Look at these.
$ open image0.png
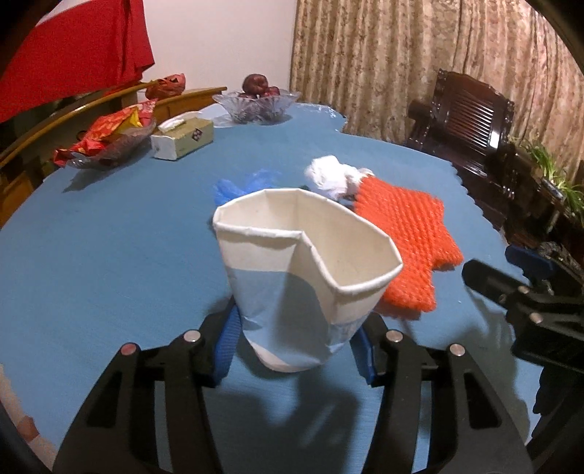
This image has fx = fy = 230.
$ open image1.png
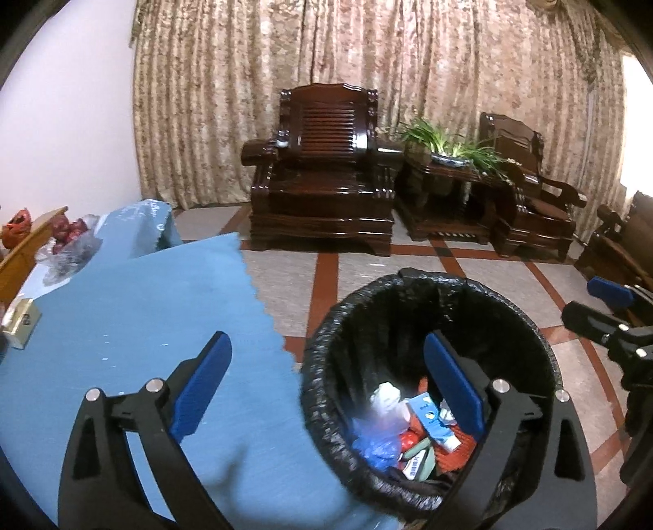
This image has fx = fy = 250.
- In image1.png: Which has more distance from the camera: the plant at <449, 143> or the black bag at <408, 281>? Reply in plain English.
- Farther: the plant
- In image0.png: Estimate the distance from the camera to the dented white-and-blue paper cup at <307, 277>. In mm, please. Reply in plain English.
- The dented white-and-blue paper cup at <307, 277> sits about 74mm away.
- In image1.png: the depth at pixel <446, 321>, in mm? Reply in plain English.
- About 369mm.
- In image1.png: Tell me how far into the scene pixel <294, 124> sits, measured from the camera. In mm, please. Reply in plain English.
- I'd estimate 1564mm.
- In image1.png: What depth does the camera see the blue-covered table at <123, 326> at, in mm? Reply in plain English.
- Estimated at 299mm.
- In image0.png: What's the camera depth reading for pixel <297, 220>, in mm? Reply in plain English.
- Roughly 105mm from the viewpoint.
